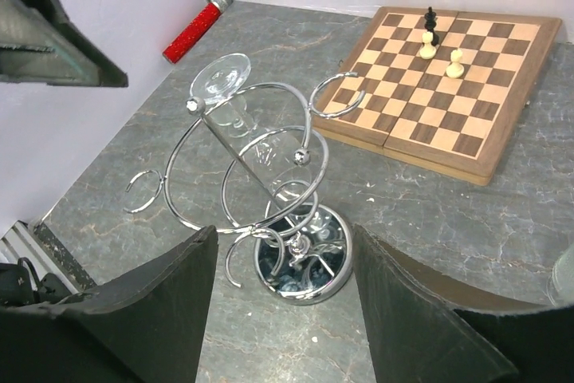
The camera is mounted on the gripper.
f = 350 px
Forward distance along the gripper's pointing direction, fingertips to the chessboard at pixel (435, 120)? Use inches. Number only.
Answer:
12.1
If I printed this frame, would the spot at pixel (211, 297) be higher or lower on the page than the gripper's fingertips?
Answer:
lower
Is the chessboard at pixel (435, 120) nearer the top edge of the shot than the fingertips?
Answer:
yes
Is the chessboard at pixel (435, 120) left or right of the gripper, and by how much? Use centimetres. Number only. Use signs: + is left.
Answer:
-21.2
